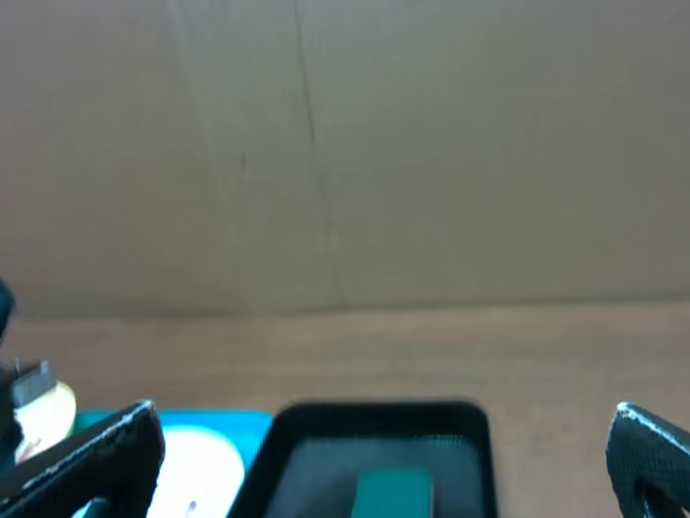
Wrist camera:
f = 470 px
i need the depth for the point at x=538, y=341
about 21.4 in

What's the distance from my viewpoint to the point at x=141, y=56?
about 23.3 in

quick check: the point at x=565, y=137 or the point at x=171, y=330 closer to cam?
the point at x=565, y=137

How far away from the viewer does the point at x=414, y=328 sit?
about 24.3 in

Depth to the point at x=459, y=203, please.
about 23.0 in

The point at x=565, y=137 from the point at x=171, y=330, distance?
about 23.8 in

